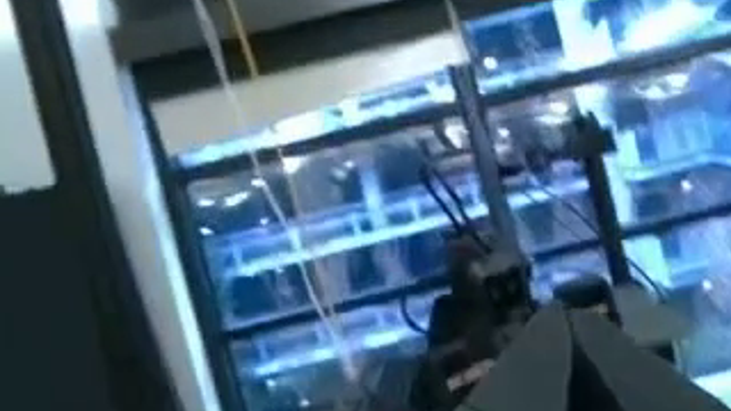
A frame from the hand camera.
(1) what depth is point (311,138) at
Answer in a sentence.
Solution: The depth at point (311,138) is 2.93 m.
(2) How far back from the lens is point (638,304)? Answer in a sentence.
Solution: In this image, the depth of point (638,304) is roughly 0.70 m.
(3) Could you work out the distance between point (688,85) and point (638,304)? Answer in a sentence.
Solution: Point (688,85) and point (638,304) are 2.43 m apart.
(4) Which has the larger depth value, point (688,85) or point (49,380)? Answer in a sentence.
Solution: Of point (688,85) and point (49,380), the more distant from the viewpoint is point (688,85).
(5) Determine whether point (656,250) is located at a distance greater than 7 m from the camera. (Y/N)
Solution: N
